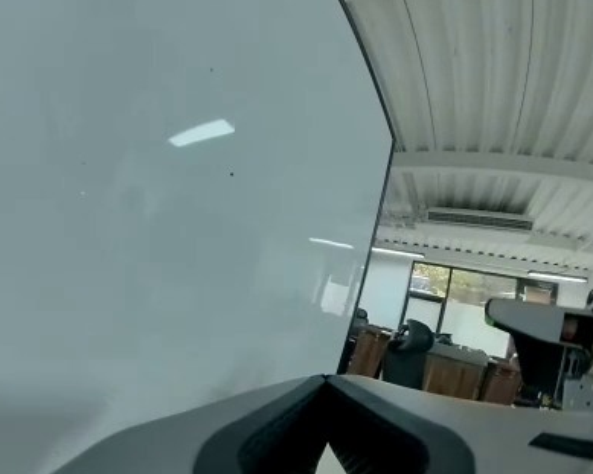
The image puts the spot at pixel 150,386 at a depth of 6.3 inches.
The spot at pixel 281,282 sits 11.7 inches from the camera.
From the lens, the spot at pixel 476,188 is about 93.0 inches away.
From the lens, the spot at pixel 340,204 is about 15.8 inches away.
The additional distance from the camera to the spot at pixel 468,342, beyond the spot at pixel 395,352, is 103.6 inches.
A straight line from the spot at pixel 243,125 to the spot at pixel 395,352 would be 46.8 inches long.
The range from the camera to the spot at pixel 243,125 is 8.7 inches.
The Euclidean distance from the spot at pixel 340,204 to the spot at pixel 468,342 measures 205.3 inches.
